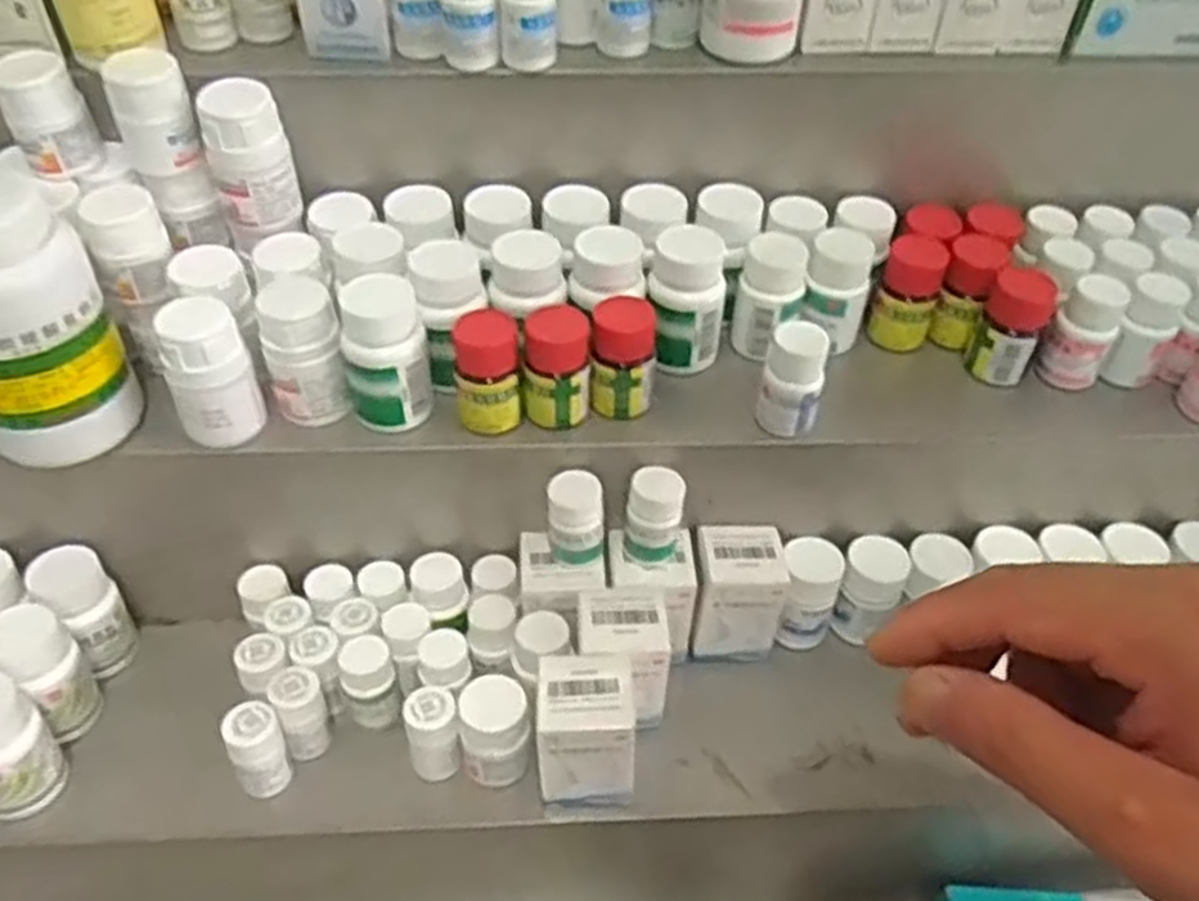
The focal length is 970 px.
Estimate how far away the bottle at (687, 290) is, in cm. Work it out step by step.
Edges: (687, 223), (687, 375)
Actual span ~ 7.5 cm
Span in the image = 375 - 223 = 152 px
Distance from the camera = focal length * actual span / span in the image = 970 * 7.5 / 152 = 47.9 cm
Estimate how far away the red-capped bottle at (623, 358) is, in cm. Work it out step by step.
Edges: (624, 295), (622, 420)
Actual span ~ 5.9 cm
Span in the image = sqrt((624 - 622)**2 + (420 - 295)**2) = 125 px
Distance from the camera = focal length * actual span / span in the image = 970 * 5.9 / 125 = 45.8 cm
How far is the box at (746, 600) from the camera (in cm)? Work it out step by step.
Edges: (739, 525), (739, 659)
Actual span ~ 7.0 cm
Span in the image = 659 - 525 = 134 px
Distance from the camera = focal length * actual span / span in the image = 970 * 7.0 / 134 = 50.7 cm
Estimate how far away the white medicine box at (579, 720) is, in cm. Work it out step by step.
Edges: (585, 655), (585, 804)
Actual span ~ 6.7 cm
Span in the image = 804 - 655 = 149 px
Distance from the camera = focal length * actual span / span in the image = 970 * 6.7 / 149 = 43.6 cm
